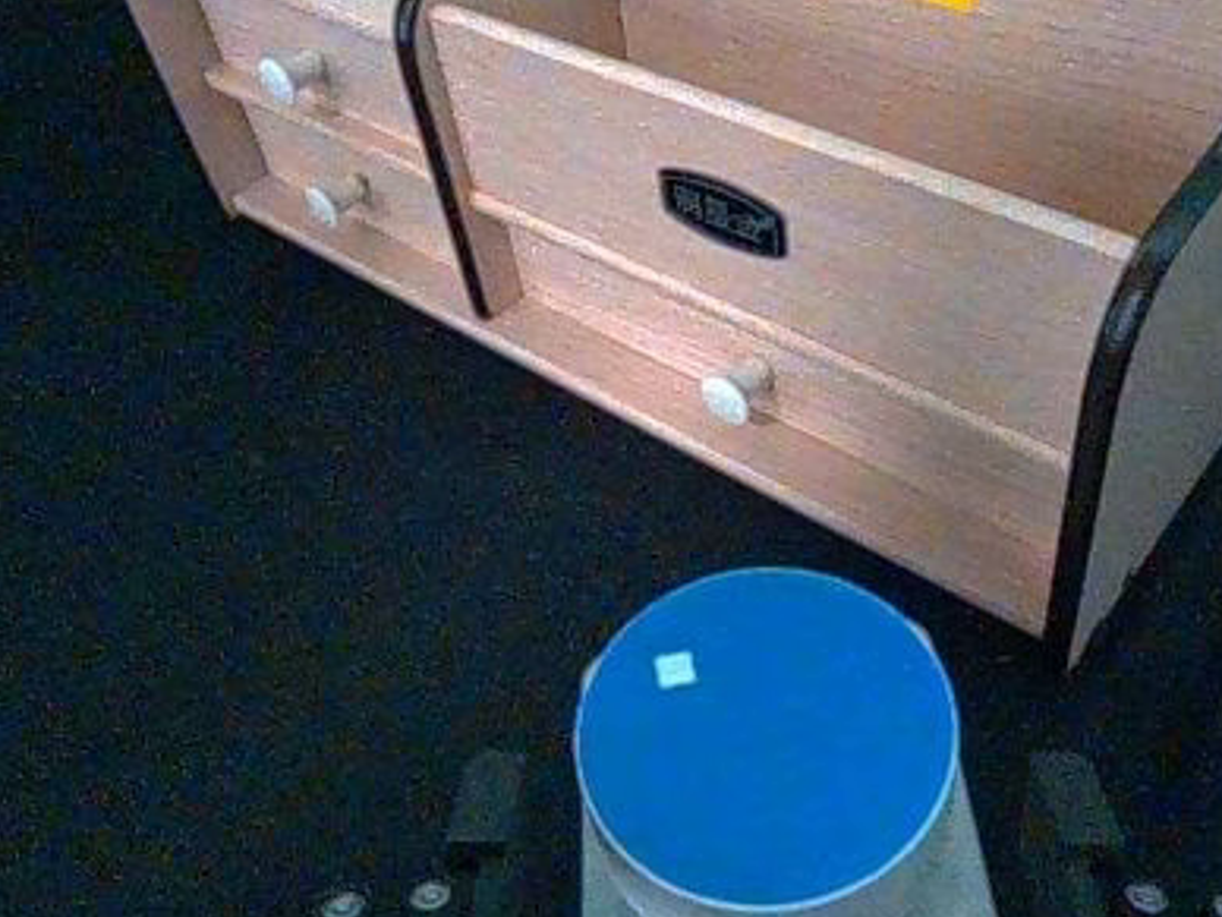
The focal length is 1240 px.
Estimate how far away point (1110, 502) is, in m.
0.205
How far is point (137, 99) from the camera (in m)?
0.433
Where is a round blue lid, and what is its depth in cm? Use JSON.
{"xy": [766, 732], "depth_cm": 17.2}
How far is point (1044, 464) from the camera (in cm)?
22.4
